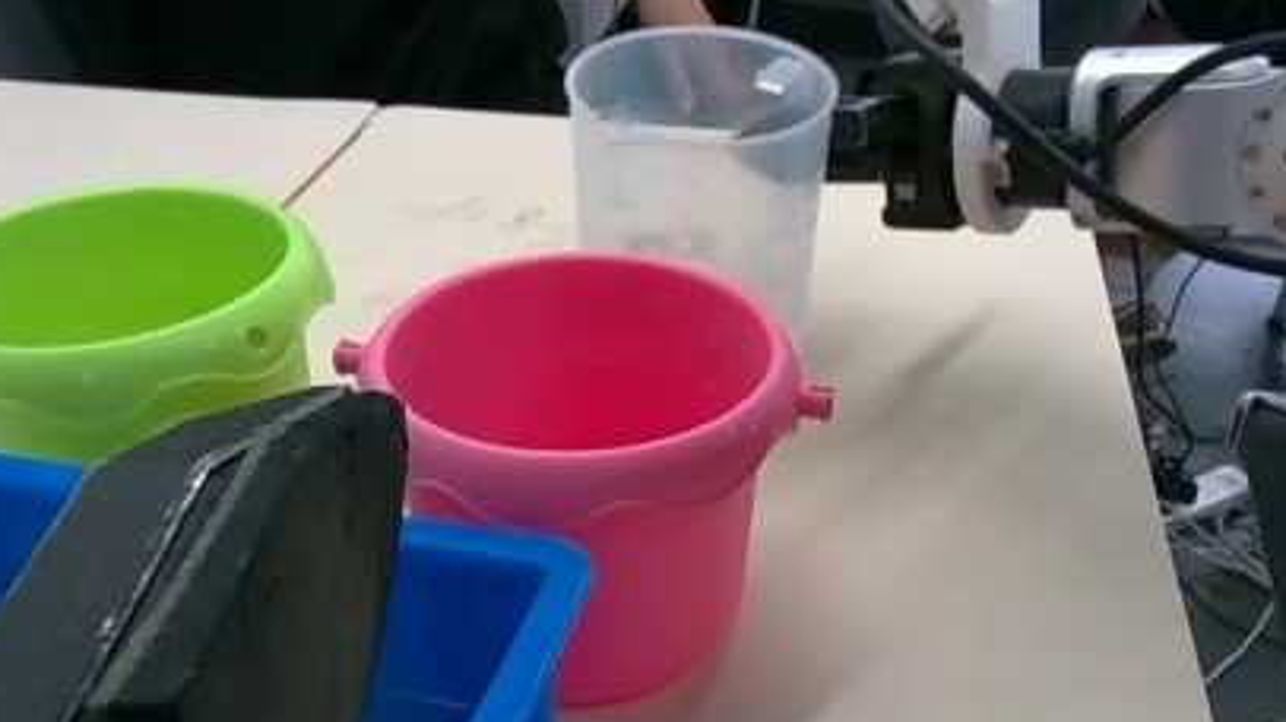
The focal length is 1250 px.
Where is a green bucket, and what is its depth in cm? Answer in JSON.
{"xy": [216, 277], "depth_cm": 40.5}
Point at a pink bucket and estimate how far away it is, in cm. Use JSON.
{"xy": [597, 397], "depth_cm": 37.8}
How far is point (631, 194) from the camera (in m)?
0.411
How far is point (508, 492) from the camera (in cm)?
28.2
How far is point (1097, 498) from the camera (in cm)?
41.9
